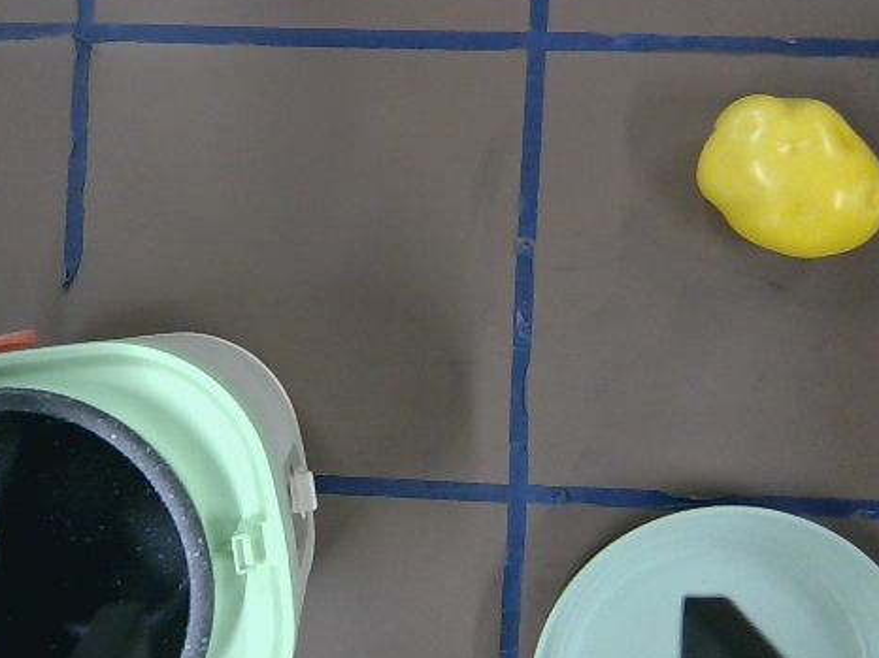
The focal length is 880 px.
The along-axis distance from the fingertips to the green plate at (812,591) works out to 28.0cm.
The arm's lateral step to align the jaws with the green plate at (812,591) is 22.9cm to the right.
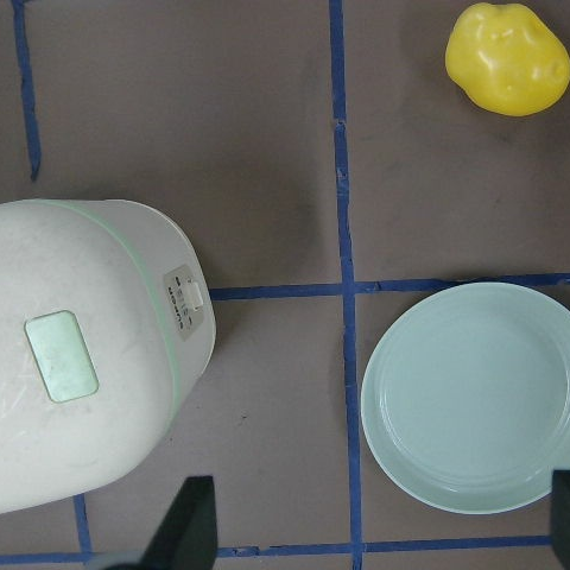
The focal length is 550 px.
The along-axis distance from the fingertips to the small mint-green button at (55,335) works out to 11.7cm.
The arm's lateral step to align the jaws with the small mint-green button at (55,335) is 15.3cm to the left.
